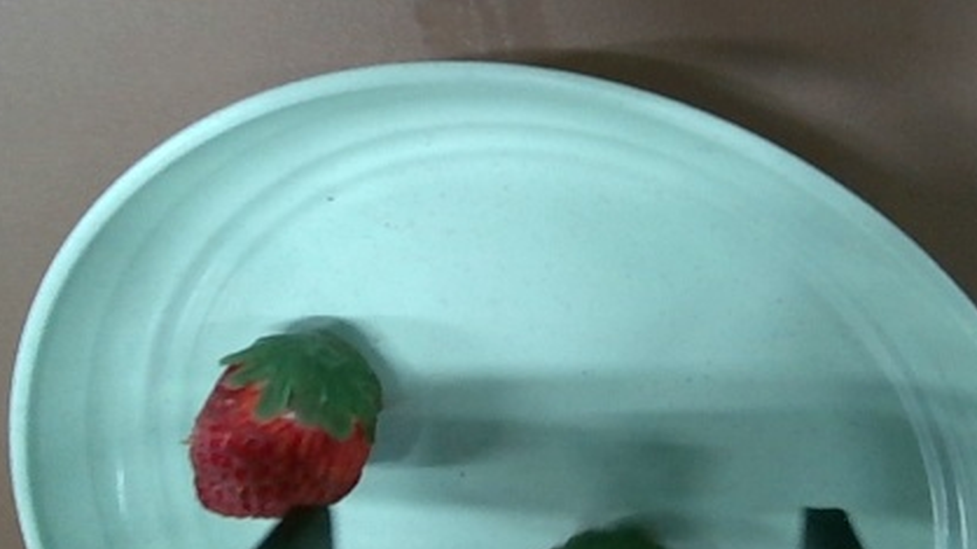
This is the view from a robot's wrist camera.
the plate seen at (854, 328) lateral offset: Right: 2 inches
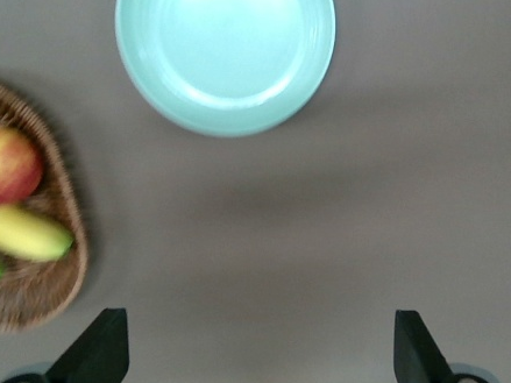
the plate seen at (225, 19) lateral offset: Left: 2 inches
